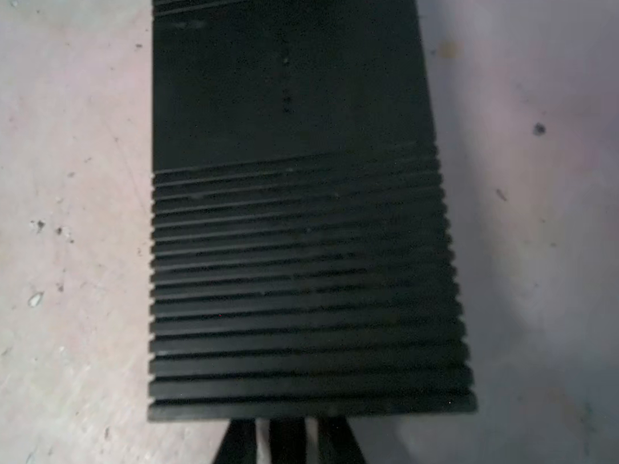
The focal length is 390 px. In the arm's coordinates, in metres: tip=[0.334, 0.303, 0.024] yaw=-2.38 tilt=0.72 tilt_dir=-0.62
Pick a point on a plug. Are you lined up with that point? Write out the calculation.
Plug: pixel (286, 456)
Going straight down, the gripper lands at: (283, 408)
Offset right in the picture: about 0.004 m
Offset up in the picture: about -0.003 m
Picture right, in the arm's axes = (cos(yaw), sin(yaw)) = (cos(-2.38), sin(-2.38)) = (-0.724, -0.690)
Picture up, in the arm's axes = (-sin(yaw), cos(yaw)) = (0.690, -0.724)
Move = offset right * picture right + offset up * picture up = 0.004 * (-0.724, -0.690) + (-0.003) * (0.690, -0.724) = (-0.005, -0.001) m
Goal = tip + move = (0.334, 0.303) + (-0.005, -0.001) = (0.329, 0.302) m
Length of the move = sqrt((-0.005)^2 + (-0.001)^2) = 0.005 m
Lined up (within 0.02 m)? 0.005 < 0.02, so yes
